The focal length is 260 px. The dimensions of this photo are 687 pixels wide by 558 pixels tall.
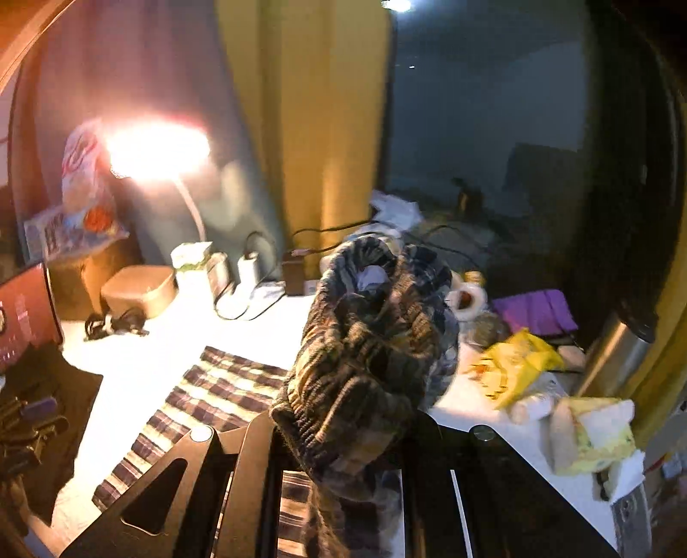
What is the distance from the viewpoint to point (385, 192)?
1.374 ft

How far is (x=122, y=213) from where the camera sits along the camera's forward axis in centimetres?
39.1

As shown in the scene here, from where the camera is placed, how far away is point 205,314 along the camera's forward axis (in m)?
0.423

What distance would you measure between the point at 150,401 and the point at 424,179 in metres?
0.548

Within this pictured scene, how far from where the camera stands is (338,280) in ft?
0.306

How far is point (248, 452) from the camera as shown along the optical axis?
0.061 metres

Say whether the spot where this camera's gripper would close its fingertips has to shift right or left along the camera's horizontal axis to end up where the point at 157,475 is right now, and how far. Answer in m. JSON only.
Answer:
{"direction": "left", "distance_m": 0.048}

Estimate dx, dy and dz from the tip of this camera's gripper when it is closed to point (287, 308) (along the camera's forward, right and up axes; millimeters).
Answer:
(295, -88, 7)

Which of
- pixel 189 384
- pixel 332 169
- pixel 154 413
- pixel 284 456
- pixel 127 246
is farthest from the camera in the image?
pixel 127 246

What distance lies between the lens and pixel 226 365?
0.316m

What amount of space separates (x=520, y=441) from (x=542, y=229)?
1.531ft

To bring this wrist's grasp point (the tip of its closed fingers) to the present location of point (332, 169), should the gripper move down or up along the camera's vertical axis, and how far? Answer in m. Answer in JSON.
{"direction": "up", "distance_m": 0.203}

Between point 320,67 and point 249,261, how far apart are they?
329mm

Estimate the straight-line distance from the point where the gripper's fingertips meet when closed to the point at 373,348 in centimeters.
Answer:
6.0

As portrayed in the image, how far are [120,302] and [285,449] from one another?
485 mm

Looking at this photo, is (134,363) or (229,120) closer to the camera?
(229,120)

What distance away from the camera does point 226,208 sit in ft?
1.216

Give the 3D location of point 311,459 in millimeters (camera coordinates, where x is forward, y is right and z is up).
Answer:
(63, -8, -47)

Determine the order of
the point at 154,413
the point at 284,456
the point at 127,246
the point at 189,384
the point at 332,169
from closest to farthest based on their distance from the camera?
the point at 284,456
the point at 154,413
the point at 189,384
the point at 332,169
the point at 127,246

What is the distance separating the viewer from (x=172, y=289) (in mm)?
447

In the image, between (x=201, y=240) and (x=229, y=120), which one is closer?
(x=229, y=120)

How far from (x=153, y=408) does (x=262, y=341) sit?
188 millimetres

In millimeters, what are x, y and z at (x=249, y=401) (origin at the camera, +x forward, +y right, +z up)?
(270, -104, -126)

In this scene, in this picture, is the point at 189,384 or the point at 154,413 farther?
the point at 189,384

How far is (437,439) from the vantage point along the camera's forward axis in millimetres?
65

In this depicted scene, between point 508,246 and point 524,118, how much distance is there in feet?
0.944

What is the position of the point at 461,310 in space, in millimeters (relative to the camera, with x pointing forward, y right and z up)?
(413, 205, -35)
